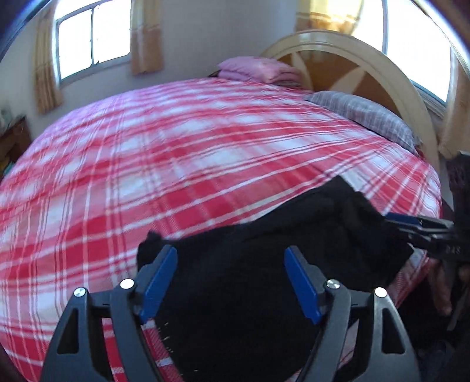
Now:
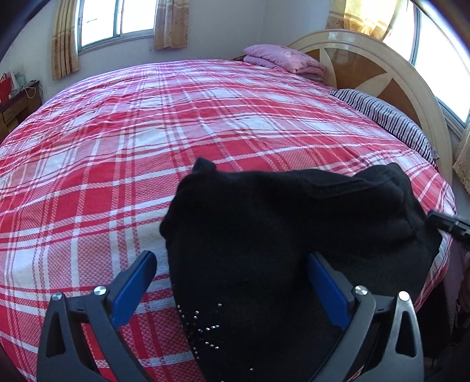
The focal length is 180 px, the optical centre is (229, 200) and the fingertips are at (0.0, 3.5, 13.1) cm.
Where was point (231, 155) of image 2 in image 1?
[197, 198]
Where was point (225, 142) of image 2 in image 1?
[192, 184]
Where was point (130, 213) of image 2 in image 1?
[123, 259]
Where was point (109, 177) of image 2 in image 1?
[103, 229]
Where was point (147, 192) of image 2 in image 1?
[134, 240]
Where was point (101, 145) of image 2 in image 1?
[91, 198]
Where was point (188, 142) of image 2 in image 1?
[162, 190]
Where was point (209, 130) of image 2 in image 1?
[179, 174]
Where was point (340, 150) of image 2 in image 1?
[304, 168]
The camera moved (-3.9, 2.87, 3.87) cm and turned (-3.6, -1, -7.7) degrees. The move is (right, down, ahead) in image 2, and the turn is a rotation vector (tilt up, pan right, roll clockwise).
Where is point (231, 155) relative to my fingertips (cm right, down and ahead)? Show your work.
In image 1: (197, 198)
Lens distortion: small
Without the rotation = (197, 198) rotated by (3.6, 1, 7.7) degrees = (201, 183)
Parallax in x = 201 - 231 = -30 px
Pixels from centre = 201 - 229 = -28 px
Depth = (focal length * move right - pixels from centre * move ahead) / parallax = (180 * (-3.9) - (-28) * 3.87) / (-30) = (-702 - (-108.36)) / (-30) = -593.64 / (-30) = 19.8 cm
Right of the camera ~ 0.2 cm
Down from the camera ~ -5.1 cm
From the fingertips = (right, down, depth) - fingertips = (0.2, -5.1, 19.8) - (0.0, 3.5, 13.1) = (0.2, -8.6, 6.7) cm
Would closing now pinch that exact spot? no
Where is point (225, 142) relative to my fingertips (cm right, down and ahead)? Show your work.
In image 1: (192, 184)
Lens distortion: small
Without the rotation = (192, 184) rotated by (3.6, 1, 7.7) degrees = (198, 168)
Parallax in x = 198 - 225 = -27 px
Pixels from centre = 198 - 229 = -31 px
Depth = (focal length * move right - pixels from centre * move ahead) / parallax = (180 * (-3.9) - (-31) * 3.87) / (-27) = (-702 - (-119.97)) / (-27) = -582.03 / (-27) = 21.6 cm
Right of the camera ~ -0.5 cm
Down from the camera ~ -7.3 cm
From the fingertips = (right, down, depth) - fingertips = (-0.5, -7.3, 21.6) - (0.0, 3.5, 13.1) = (-0.5, -10.8, 8.5) cm
Would closing now pinch that exact spot? no
